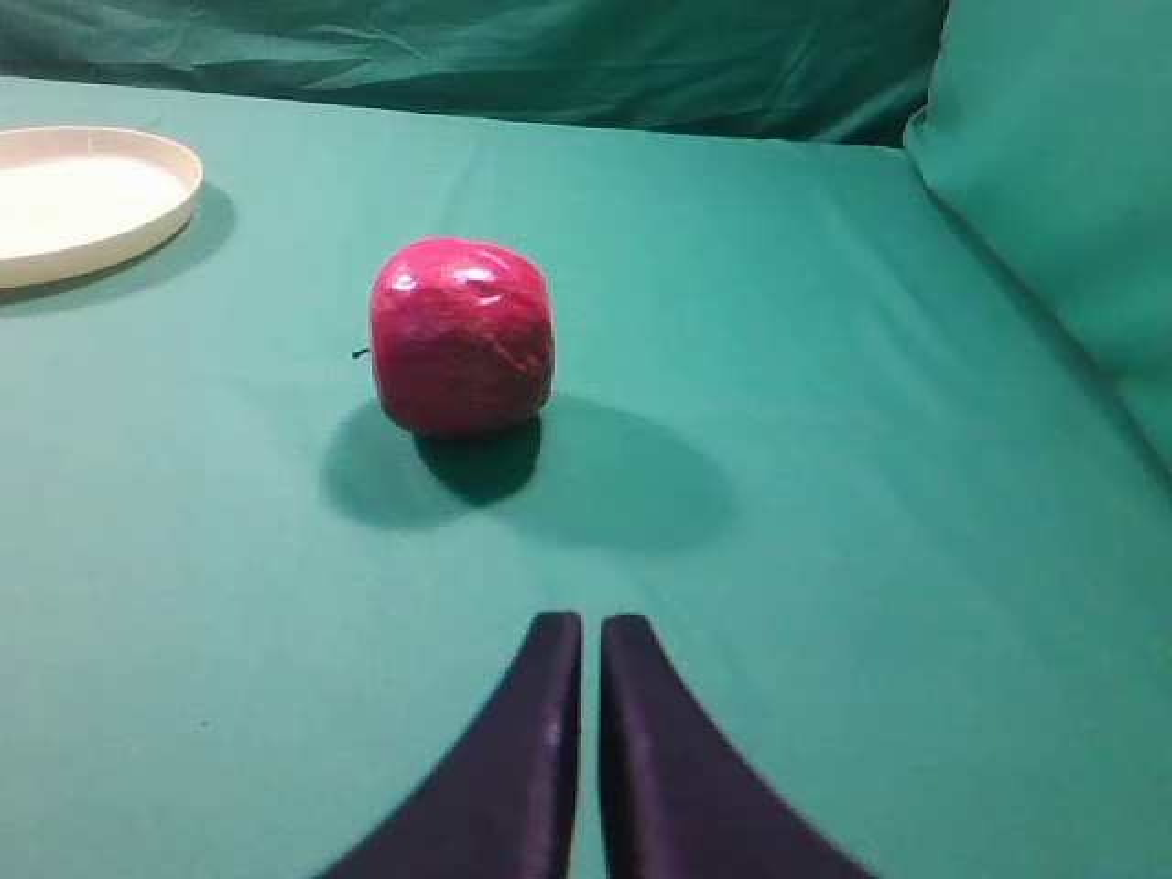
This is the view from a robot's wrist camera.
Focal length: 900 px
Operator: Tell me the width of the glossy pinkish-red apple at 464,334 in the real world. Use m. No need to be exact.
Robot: 0.07
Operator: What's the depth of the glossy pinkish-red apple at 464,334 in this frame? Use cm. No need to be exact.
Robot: 32
